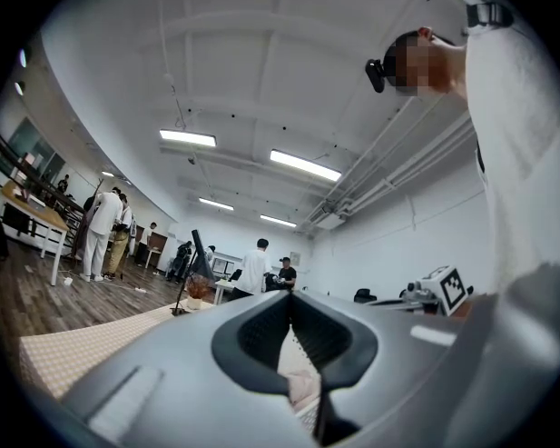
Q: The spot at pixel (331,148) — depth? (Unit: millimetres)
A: about 2477 mm
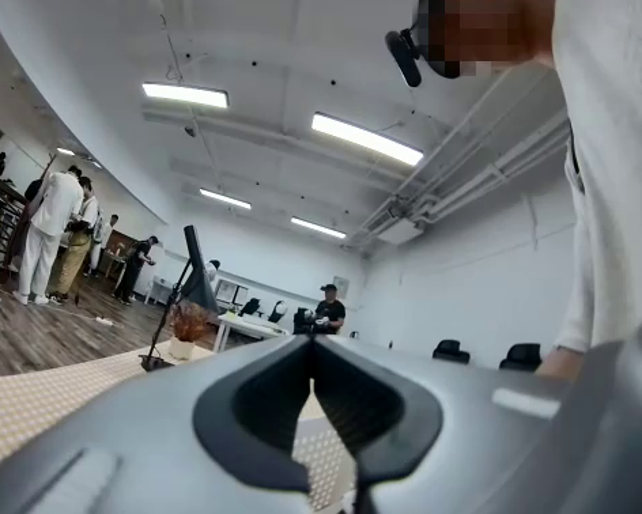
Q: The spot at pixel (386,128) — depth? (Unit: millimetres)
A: about 2244 mm
